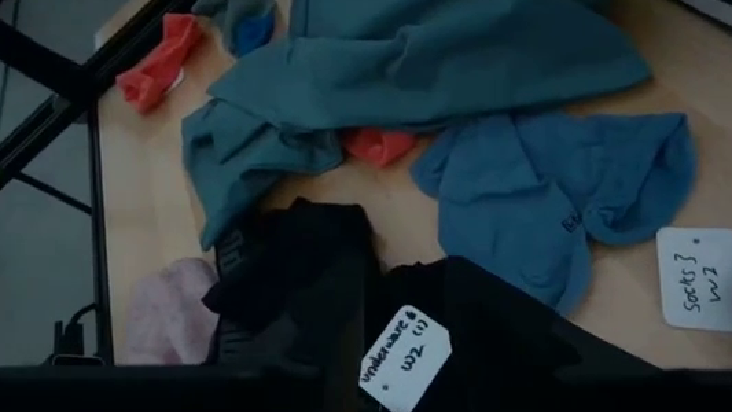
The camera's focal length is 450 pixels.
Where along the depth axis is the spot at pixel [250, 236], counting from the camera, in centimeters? around 34.7 cm
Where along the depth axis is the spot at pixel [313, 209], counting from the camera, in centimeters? around 31.9 cm
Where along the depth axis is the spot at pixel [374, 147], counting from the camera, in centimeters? around 32.9 cm
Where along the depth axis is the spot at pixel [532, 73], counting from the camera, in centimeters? around 26.3 cm
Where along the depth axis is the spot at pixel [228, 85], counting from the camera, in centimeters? around 43.0 cm
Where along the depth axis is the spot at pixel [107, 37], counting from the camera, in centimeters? around 67.4 cm
